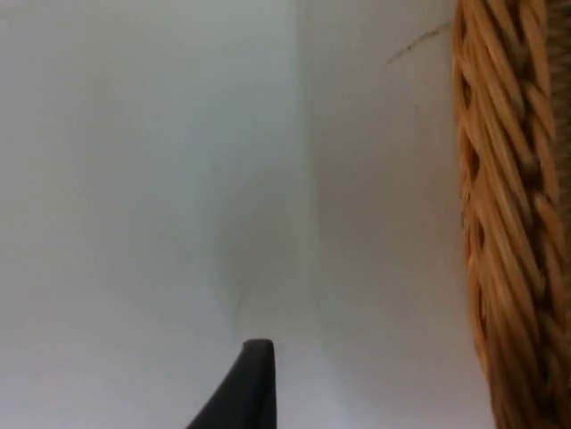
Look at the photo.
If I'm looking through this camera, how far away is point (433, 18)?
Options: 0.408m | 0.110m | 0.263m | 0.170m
0.170m

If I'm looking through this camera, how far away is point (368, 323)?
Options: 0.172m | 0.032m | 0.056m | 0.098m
0.172m

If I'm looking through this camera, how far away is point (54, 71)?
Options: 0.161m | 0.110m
0.161m

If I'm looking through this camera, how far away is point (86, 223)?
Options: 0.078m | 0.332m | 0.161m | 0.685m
0.161m

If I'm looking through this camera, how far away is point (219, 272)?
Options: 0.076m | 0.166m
0.166m

